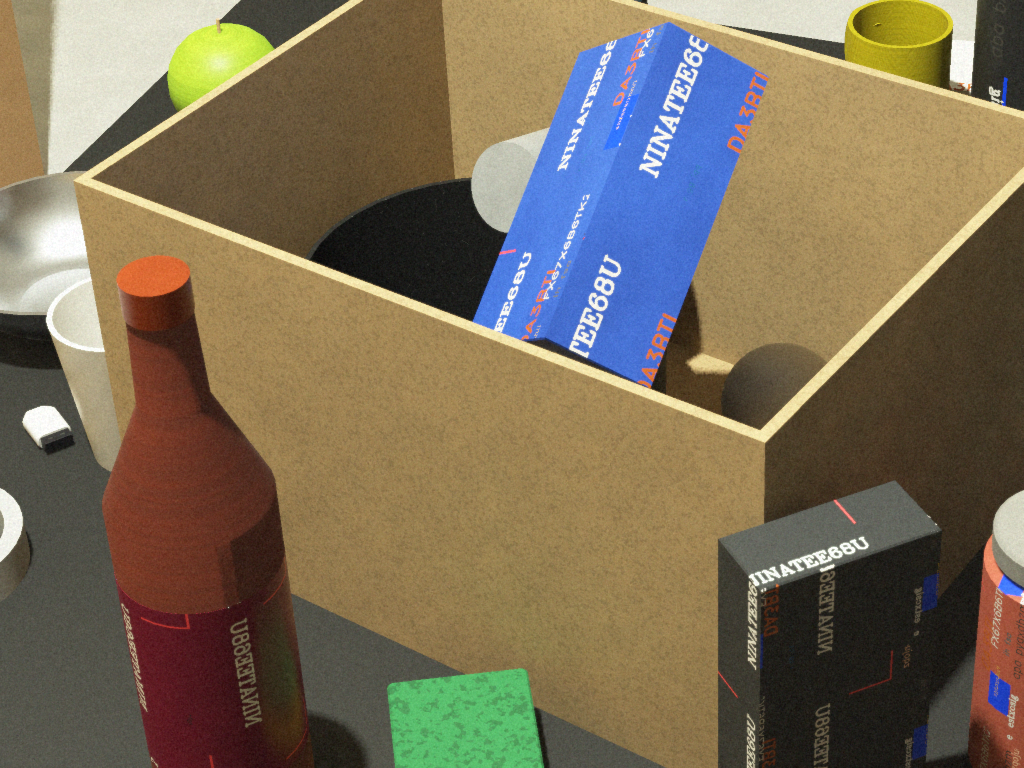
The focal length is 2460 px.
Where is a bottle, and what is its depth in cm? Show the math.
Position in the image: (199, 553)
Endpoints: (106, 529), (278, 505)
Apparent size = √((278 - 106)² + (529 - 505)²) = 174 px
Actual size ≈ 7.5 cm
Depth = focal length × actual size / apparent size = 2460 × 7.5 / 174 = 106.0 cm
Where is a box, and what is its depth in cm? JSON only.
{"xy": [623, 200], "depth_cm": 114.9}
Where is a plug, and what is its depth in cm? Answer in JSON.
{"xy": [48, 428], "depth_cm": 141.0}
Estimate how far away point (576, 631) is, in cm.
117.0
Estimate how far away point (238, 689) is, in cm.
109.4
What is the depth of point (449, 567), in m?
1.204
